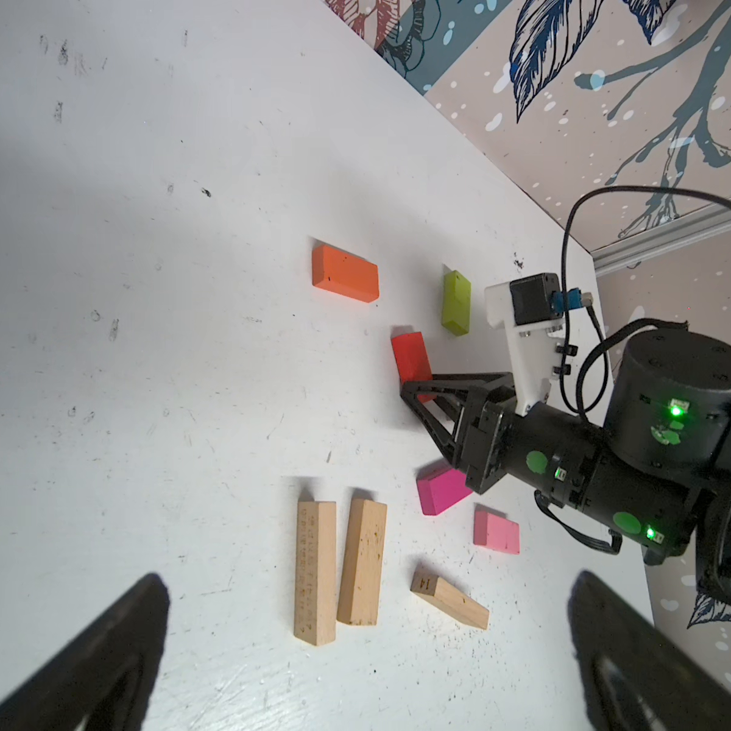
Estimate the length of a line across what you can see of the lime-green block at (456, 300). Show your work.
True span ≈ 6.6 cm
Edges: (455, 334), (458, 271)
Span in pixels = √((458 − 455)² + (334 − 271)²) = 63 px
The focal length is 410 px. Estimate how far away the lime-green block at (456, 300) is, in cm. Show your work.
Depth = focal length × true span ÷ span in pixels = 410 × 6.6 ÷ 63 = 43.0 cm
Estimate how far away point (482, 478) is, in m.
0.291
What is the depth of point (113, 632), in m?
0.076
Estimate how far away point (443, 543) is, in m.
0.367
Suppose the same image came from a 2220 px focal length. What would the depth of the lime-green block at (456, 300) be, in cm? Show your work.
Depth = focal length × true span ÷ span in pixels = 2220 × 6.6 ÷ 63 = 232.6 cm
